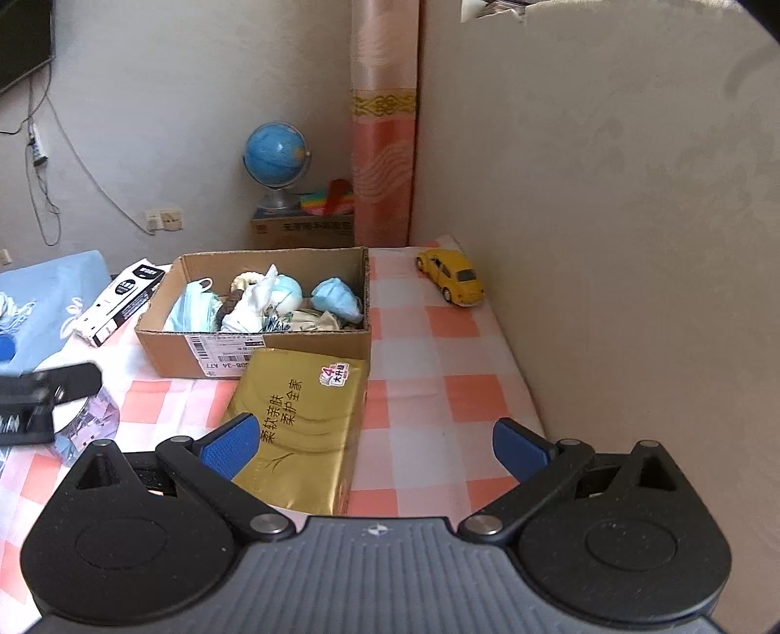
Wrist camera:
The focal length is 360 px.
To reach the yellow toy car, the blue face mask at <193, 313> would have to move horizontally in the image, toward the right.
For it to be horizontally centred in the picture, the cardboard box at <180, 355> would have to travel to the right.
